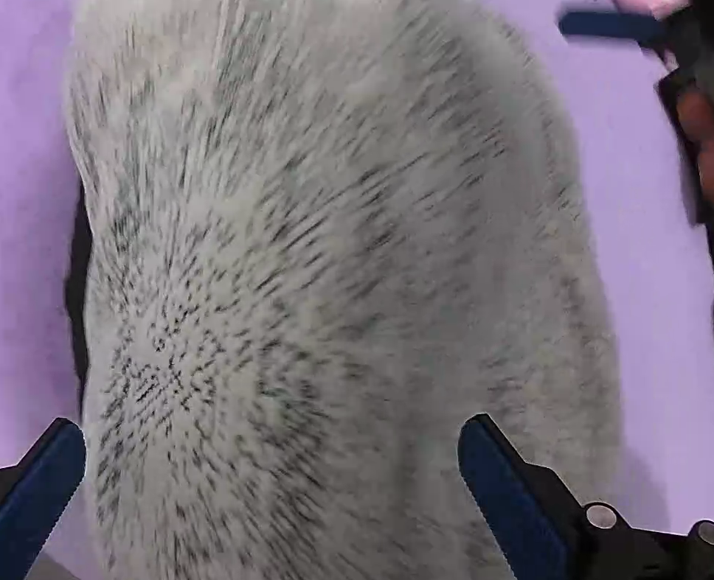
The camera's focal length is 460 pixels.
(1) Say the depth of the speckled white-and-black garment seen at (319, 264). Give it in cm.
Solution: About 11.1 centimeters.
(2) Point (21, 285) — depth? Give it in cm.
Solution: That's 21.6 centimeters.
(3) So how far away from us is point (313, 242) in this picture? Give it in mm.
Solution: Approximately 112 millimeters.
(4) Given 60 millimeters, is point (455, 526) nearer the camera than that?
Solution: No
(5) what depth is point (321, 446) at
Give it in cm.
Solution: I'd say 10.4 centimeters.
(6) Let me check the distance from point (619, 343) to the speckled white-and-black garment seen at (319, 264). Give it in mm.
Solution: Around 413 millimeters.
